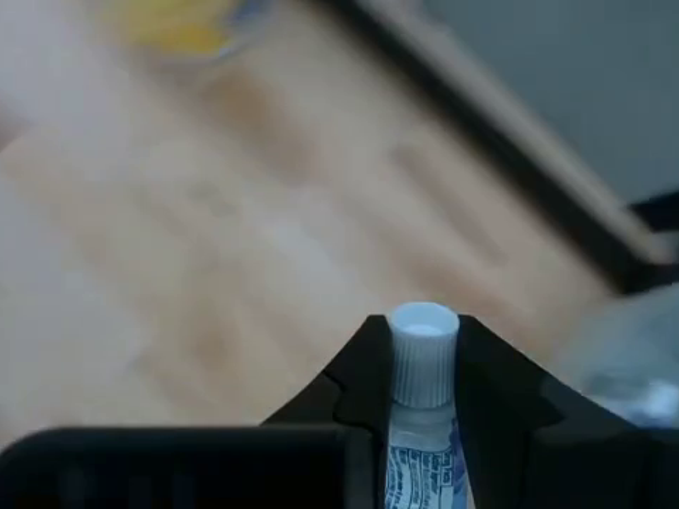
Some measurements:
distance camera the point at [385, 409]
Measure in inches. Roughly is fine.
3
Distance, the white tube at pixel [419, 412] to the point at [204, 382]? Measure in inches. Roughly is fine.
9
What's the depth of the white tube at pixel [419, 412] in this frame? Measure in inches. Roughly is fine.
4
Less than 6 in between the lens and the point at [72, 262]? Yes or no?
no
Which is the more distant of the point at [517, 382] and the point at [204, 382]?
point at [204, 382]
What's the distance to the point at [450, 88] from the camera position? Measure in inches. Roughly is fine.
12
